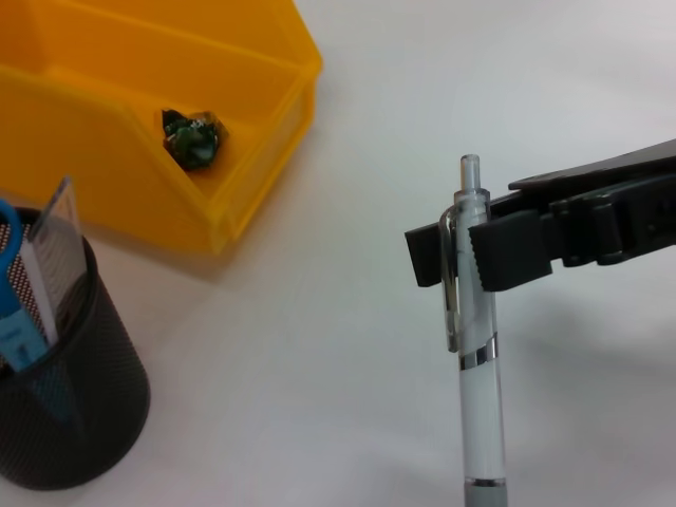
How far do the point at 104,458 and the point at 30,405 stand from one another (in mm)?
69

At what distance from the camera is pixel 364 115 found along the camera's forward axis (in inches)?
17.67

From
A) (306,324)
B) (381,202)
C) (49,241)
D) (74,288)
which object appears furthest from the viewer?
(381,202)

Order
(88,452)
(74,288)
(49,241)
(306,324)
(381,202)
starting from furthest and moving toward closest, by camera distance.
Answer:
(381,202) > (306,324) > (88,452) > (74,288) > (49,241)

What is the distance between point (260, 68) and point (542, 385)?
24.0 centimetres

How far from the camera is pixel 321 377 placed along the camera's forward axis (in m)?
0.33

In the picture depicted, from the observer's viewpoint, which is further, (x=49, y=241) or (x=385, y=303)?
(x=385, y=303)

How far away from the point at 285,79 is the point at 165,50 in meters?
0.09

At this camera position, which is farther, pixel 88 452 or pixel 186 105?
pixel 186 105

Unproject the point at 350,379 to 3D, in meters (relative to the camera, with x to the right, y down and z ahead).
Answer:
(0.010, 0.063, 0.329)

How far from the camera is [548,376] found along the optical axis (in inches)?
13.07

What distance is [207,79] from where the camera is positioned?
411 millimetres

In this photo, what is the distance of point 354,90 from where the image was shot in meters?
0.47

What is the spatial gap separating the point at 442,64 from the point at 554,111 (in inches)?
3.50

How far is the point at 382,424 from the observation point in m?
0.32

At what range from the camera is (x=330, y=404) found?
0.32 metres

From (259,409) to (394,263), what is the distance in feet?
0.38

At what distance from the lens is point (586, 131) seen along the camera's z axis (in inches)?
17.42

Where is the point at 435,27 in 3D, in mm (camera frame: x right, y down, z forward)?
(83, -180, 511)

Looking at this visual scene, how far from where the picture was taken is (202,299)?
356 millimetres

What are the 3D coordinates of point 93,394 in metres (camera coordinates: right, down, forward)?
(-0.095, 0.056, 0.261)

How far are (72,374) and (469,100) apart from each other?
332mm

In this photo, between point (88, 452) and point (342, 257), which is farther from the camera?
point (342, 257)
